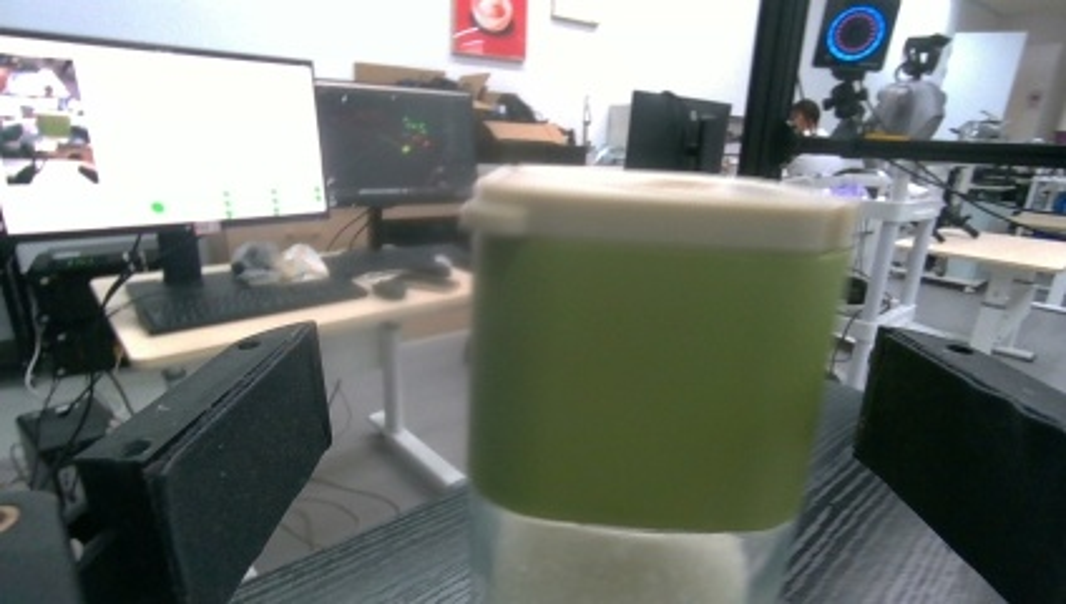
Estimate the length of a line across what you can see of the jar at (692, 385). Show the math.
True span ≈ 5.5 cm
Opposite edges: (471, 385), (823, 385)
Span in the image = 823 − 471 = 352 px
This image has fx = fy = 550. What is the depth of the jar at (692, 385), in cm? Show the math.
Depth = focal length × true span / span in the image = 550 × 5.5 / 352 = 8.6 cm
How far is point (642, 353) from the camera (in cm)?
7.8
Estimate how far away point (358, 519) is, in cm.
159.9
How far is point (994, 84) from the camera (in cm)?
534.4
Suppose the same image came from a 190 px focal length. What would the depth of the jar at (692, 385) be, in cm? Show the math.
Depth = focal length × true span / span in the image = 190 × 5.5 / 352 = 3.0 cm
